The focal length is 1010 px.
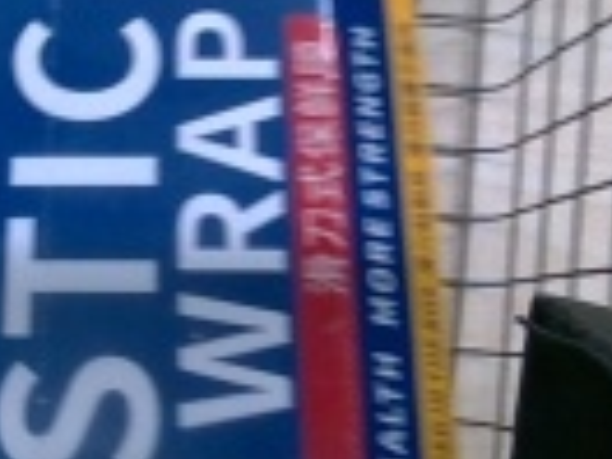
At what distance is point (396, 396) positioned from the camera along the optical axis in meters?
0.080

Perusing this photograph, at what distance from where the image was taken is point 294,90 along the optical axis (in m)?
0.088

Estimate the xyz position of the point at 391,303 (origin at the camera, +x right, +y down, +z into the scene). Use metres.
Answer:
(0.006, 0.006, 0.083)

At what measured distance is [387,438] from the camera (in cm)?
7.9

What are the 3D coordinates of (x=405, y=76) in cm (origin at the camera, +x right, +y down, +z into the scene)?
(0.8, -1.3, 9.1)

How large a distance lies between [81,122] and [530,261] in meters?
0.142

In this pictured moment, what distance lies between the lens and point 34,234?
0.261 ft

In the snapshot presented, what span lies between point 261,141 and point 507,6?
0.461 ft

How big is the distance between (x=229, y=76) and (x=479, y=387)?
0.437 feet

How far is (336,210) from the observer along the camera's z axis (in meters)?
0.085

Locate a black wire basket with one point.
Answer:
(609,44)

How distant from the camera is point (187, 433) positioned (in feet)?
0.248

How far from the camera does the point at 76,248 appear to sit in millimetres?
80

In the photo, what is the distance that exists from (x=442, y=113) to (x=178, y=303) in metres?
0.138

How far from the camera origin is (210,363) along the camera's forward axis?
78 mm
